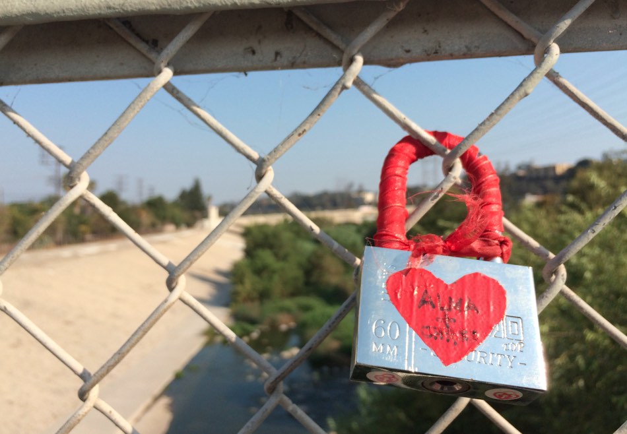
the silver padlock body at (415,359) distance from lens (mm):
268
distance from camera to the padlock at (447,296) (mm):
276
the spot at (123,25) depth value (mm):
302
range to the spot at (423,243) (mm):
280
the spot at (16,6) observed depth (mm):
287
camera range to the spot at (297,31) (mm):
300
